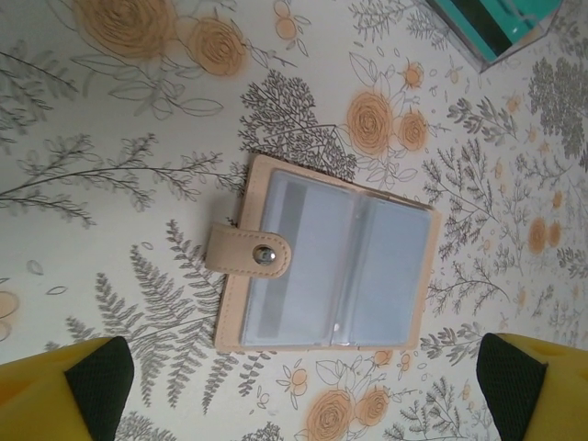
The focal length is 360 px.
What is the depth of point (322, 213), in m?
0.205
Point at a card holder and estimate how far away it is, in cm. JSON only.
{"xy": [342, 282], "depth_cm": 21.7}
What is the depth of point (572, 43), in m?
0.379
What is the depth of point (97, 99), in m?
0.148
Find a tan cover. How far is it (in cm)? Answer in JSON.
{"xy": [233, 303], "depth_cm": 18.6}
